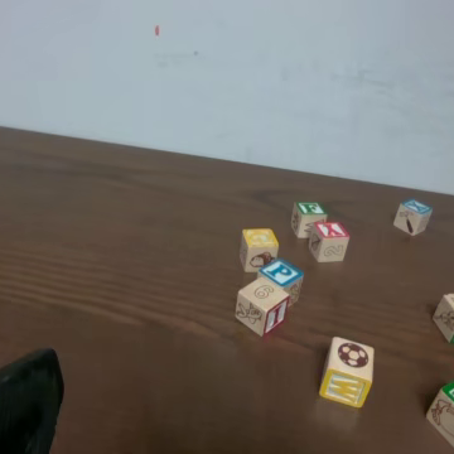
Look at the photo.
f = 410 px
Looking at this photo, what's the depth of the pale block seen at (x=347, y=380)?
About 10.6 inches.
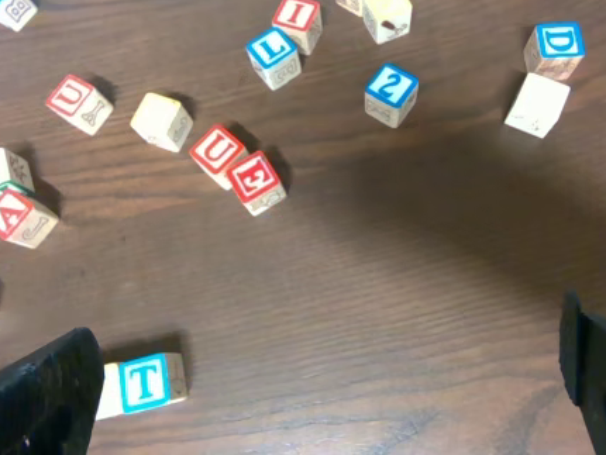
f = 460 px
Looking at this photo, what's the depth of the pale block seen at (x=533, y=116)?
About 12.6 inches.
